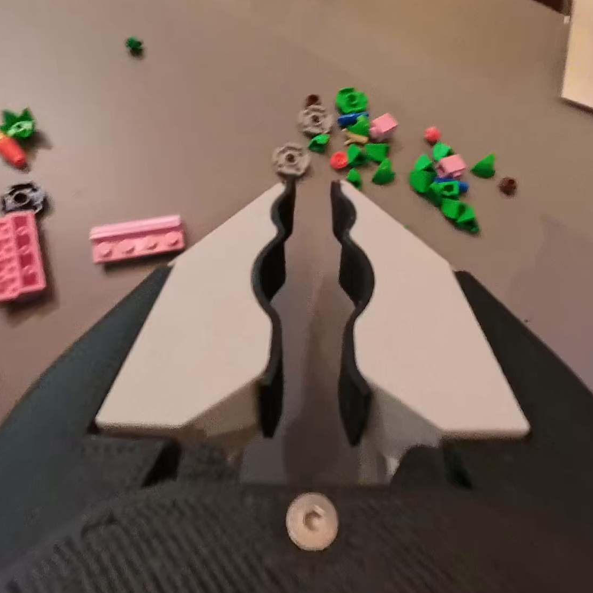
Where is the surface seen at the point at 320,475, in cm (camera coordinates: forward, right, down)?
(15.6, 0.9, 5.6)

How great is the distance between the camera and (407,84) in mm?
208

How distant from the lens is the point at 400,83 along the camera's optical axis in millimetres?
208

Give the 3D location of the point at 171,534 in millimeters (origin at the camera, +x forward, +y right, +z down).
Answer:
(55, -14, 25)

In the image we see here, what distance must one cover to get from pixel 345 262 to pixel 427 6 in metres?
0.21

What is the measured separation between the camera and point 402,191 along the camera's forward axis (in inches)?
7.46

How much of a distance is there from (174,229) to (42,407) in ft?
0.34

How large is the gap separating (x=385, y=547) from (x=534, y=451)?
0.088 feet

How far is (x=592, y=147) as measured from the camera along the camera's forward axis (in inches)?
8.16

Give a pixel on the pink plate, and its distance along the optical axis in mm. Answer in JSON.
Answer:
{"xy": [138, 238], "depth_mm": 166}

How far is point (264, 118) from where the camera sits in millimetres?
194

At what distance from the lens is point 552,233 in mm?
191

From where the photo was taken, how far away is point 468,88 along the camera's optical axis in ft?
0.69

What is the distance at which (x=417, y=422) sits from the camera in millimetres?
69

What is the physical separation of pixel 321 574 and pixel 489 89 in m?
0.24
